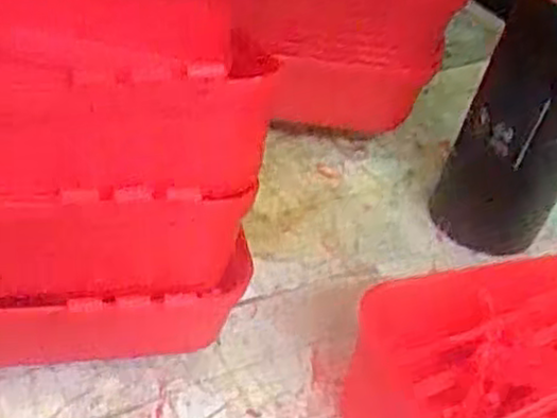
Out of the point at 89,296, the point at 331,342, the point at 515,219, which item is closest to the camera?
the point at 89,296

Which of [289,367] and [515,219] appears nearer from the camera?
[289,367]

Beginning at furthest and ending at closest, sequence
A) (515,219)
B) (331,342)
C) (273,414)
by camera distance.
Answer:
(515,219), (331,342), (273,414)

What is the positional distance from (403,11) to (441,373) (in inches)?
9.86

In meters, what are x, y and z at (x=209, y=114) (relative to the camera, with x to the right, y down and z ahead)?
(-0.033, -0.044, 0.359)

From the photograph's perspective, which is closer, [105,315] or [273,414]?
[105,315]

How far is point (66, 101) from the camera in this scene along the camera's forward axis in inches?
13.37

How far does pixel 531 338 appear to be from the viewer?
1.569 feet

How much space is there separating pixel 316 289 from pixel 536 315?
0.456 ft

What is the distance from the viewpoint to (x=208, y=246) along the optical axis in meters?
0.396

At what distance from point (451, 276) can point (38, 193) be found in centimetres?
24.1

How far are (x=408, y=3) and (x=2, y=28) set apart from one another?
12.82 inches

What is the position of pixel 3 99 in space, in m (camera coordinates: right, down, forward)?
(-0.122, -0.049, 0.330)

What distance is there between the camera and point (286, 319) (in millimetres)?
518

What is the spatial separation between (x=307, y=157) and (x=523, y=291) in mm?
237

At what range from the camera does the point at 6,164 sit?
13.51 inches

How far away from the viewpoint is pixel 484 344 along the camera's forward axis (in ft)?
1.547

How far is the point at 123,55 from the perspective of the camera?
13.29 inches

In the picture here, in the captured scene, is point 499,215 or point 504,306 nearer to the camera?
point 504,306

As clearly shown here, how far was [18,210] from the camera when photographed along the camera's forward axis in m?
0.354

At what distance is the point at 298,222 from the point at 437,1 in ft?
0.601

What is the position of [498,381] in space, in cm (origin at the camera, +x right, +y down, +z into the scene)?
(12.3, 9.9, 47.3)

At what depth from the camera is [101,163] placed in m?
0.353
